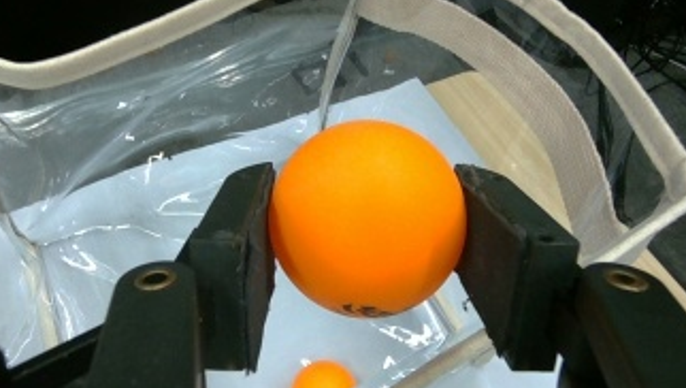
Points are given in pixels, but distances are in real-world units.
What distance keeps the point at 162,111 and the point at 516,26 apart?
0.633 feet

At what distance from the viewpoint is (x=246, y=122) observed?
355 mm

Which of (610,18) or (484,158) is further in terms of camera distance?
(610,18)

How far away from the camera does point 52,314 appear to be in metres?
0.293

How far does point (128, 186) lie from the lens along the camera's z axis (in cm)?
34.3

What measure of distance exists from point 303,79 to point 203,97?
77 millimetres

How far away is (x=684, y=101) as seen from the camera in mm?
1463

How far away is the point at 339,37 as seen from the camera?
0.899 ft

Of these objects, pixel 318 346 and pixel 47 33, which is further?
pixel 47 33

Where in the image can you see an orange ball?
(367,216)

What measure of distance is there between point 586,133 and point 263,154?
0.239 meters

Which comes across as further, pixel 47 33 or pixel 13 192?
pixel 47 33

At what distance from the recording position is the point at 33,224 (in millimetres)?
318

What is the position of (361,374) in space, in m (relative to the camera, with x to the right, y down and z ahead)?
(0.011, 0.118, 0.309)

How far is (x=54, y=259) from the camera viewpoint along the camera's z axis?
0.312 m

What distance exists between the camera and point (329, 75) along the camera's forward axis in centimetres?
30.2

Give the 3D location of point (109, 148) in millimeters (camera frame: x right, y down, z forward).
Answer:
(-144, -28, 278)

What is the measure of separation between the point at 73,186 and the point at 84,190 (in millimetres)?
17

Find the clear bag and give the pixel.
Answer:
[557,88]
